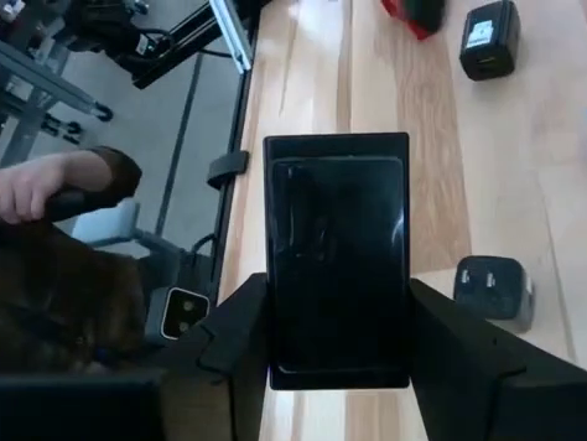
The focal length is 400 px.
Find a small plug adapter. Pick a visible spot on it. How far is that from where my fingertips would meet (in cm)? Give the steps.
Where the fingertips would meet: at (338, 294), depth ≈ 10.9 cm
Small plug adapter: at (492, 26), depth ≈ 26.4 cm
Ahead = object depth − fingertip depth = 26.4 − 10.9 = 15.5 cm
Right of the fingertips ≈ 11.7 cm
Down from the fingertips ≈ -15.0 cm
Distance = √(ahead² + right² + down²) = √(15.5² + 11.7² + (-15.0)²) = 24.5 cm
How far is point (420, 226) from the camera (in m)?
0.280
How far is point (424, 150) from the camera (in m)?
0.302
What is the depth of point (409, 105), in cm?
32.6
